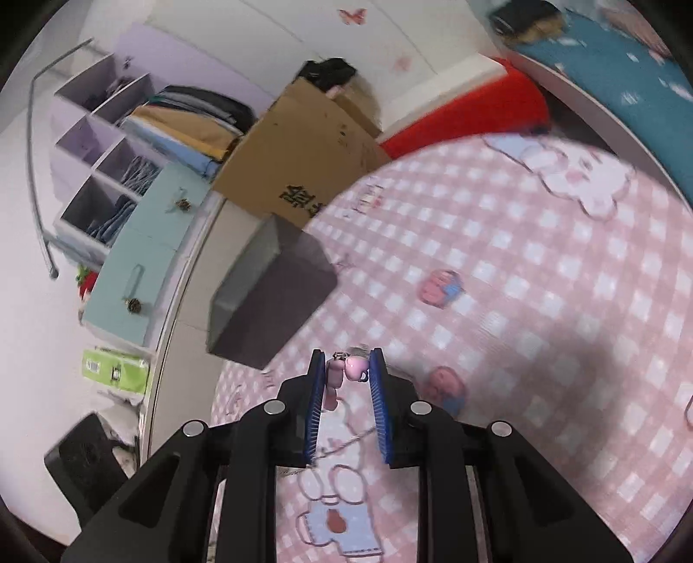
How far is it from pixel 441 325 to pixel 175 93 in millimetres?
1501

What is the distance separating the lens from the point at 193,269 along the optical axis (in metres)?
0.77

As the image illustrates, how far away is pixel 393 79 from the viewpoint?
1.02 metres

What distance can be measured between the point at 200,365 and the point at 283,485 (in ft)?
2.15

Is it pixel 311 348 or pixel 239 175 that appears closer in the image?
pixel 311 348

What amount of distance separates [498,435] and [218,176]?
3.271ft

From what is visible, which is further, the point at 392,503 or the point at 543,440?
the point at 392,503

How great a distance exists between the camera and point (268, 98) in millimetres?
1098

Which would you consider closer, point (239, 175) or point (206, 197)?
point (239, 175)

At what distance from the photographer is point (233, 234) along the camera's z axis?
0.92 m

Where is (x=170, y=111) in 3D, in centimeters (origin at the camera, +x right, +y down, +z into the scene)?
(-78.2, -78.7, 77.8)

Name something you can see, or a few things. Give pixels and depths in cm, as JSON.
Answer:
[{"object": "box", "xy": [267, 298], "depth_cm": 22.7}]

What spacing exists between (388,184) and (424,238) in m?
0.09

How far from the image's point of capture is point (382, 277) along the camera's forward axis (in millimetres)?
210

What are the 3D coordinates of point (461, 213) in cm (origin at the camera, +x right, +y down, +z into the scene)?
(8.2, -5.6, 17.6)

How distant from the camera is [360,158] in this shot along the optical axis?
829 millimetres

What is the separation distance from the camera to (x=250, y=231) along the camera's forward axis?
0.98 m

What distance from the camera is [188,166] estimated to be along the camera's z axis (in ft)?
2.95
